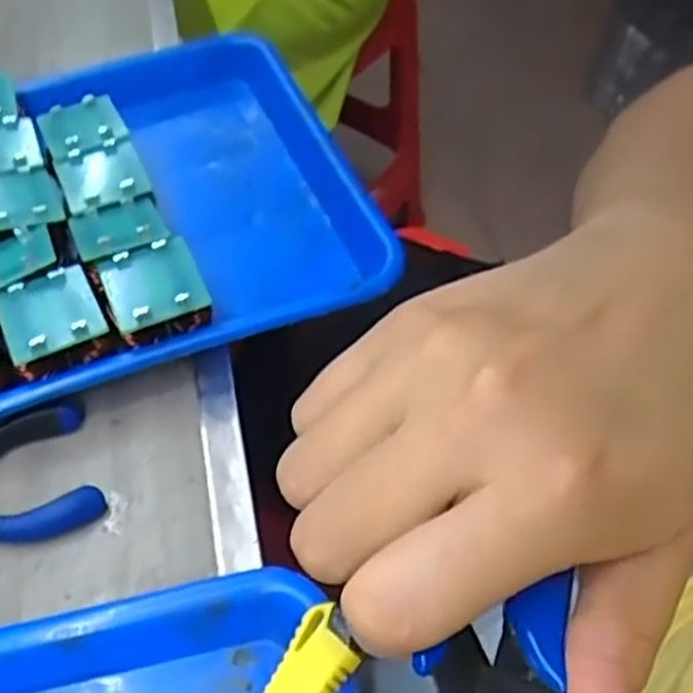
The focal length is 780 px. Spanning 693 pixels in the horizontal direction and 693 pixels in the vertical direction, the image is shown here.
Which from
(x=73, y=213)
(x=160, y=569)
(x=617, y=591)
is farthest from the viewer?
(x=73, y=213)

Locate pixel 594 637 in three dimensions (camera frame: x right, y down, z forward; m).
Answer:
(0.043, 0.052, 0.143)

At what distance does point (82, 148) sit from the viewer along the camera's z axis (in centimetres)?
43.2

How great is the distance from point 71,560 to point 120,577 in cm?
2.4

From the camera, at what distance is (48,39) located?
2.027ft

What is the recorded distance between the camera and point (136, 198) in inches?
16.21

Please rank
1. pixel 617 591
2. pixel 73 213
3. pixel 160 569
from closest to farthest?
1. pixel 617 591
2. pixel 160 569
3. pixel 73 213

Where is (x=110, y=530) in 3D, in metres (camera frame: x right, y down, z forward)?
(-0.109, 0.084, 0.350)

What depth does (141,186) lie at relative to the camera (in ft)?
1.365

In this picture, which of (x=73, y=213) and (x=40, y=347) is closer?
(x=40, y=347)

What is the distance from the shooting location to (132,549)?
0.344 m

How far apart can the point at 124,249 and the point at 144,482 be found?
115mm

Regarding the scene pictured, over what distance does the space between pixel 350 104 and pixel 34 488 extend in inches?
51.14

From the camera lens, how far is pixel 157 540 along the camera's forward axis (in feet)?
1.136

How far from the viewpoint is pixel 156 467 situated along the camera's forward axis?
36.6 cm

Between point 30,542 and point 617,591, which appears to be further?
point 30,542

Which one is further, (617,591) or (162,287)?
(162,287)

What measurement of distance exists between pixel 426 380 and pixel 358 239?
282 millimetres

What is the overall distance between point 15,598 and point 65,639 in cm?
4.8

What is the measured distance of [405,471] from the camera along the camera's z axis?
152mm

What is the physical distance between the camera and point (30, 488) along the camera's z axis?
0.359m

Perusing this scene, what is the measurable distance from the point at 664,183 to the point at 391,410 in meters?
0.214

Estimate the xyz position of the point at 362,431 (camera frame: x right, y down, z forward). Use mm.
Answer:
(3, 18, 166)
